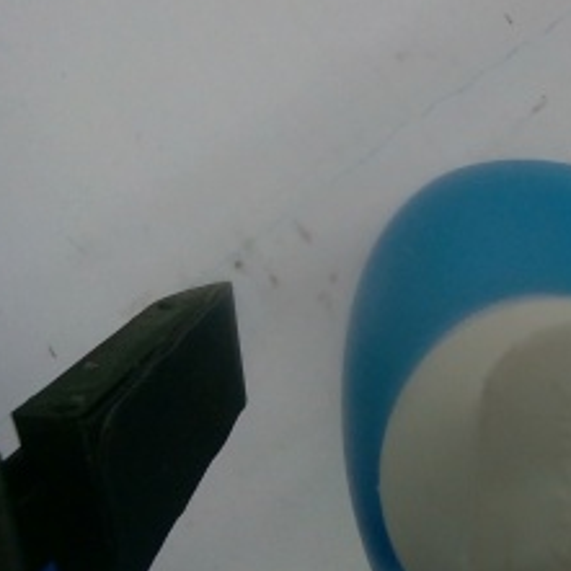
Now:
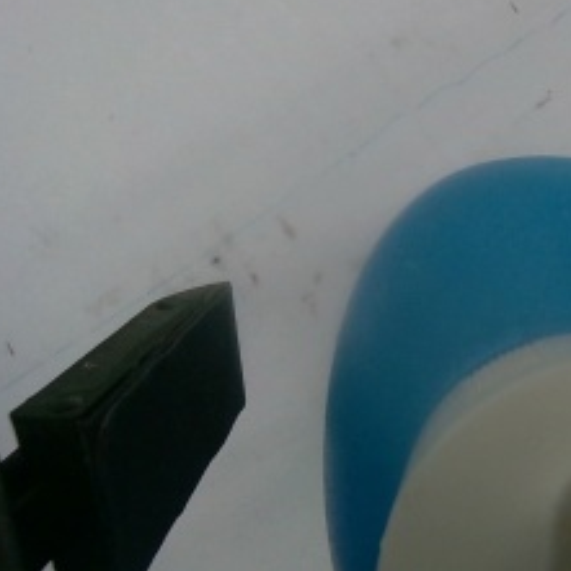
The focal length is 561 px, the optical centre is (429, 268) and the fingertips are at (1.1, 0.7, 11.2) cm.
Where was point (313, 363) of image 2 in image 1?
[331, 357]
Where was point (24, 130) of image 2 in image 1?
[57, 148]
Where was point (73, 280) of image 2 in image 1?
[107, 286]
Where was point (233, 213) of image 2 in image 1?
[252, 219]
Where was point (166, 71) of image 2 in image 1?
[186, 88]
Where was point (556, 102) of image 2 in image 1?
[551, 105]
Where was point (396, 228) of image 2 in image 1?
[394, 223]
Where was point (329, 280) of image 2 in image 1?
[343, 279]
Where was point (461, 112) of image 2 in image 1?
[462, 118]
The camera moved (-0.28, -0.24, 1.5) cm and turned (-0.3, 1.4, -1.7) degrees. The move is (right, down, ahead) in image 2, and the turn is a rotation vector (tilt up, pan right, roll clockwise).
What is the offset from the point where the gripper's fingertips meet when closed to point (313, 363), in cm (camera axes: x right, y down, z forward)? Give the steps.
Same point in image 1: (331, 357)
Lens distortion: small
Without the rotation = (331, 357) rotated by (0.3, -1.4, 1.7) degrees = (314, 351)
Disparity in y = 351 − 363 = -12 px
Pixels from centre = 351 − 268 = 83 px
Depth = (focal length × move down − pixels from centre × move ahead) ÷ disparity = (561 × (-0.24) − 83 × 1.5) ÷ (-12) = (-134.64 − 124.5) ÷ (-12) = -259.14 ÷ (-12) = 21.6 cm
Right of the camera = (x − centre x) × depth ÷ focal length = (313 − 429) × 21.6 ÷ 561 = -4.5 cm
Down from the camera = (y − centre y) × depth ÷ focal length = (363 − 268) × 21.6 ÷ 561 = 3.7 cm
Offset = (right, down, depth) − fingertips = (-4.5, 3.7, 21.6) − (1.1, 0.7, 11.2) = (-5.6, 3.0, 10.4) cm
Between the fingers? no
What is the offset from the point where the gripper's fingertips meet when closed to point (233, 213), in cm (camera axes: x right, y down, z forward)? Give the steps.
Same point in image 1: (252, 219)
Lens distortion: small
Without the rotation = (252, 219) rotated by (0.3, -1.4, 1.7) degrees = (238, 210)
Disparity in x = 238 − 233 = 5 px, too small to triangulate
Estimated depth ≈ 22.4 cm
Right of the camera = (x − centre x) × depth ÷ focal length = (233 − 429) × 22.4 ÷ 561 = -7.8 cm
Down from the camera = (y − centre y) × depth ÷ focal length = (213 − 268) × 22.4 ÷ 561 = -2.2 cm
Offset = (right, down, depth) − fingertips = (-7.8, -2.2, 22.4) − (1.1, 0.7, 11.2) = (-8.9, -2.9, 11.2) cm
Between the fingers? no
